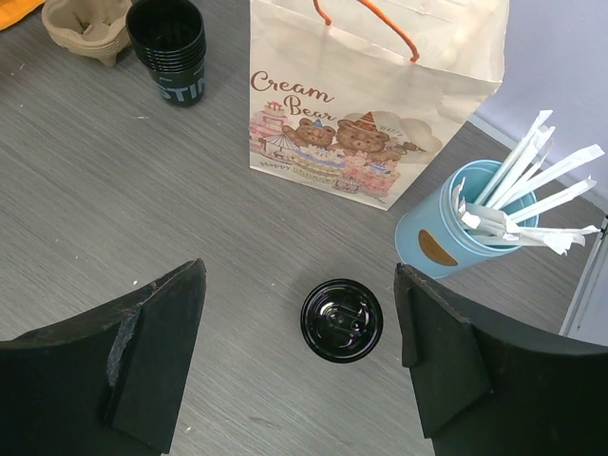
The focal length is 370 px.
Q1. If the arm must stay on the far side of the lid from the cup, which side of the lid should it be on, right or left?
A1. left

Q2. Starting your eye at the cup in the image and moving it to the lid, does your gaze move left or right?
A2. left

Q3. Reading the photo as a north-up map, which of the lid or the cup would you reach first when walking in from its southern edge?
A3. the lid

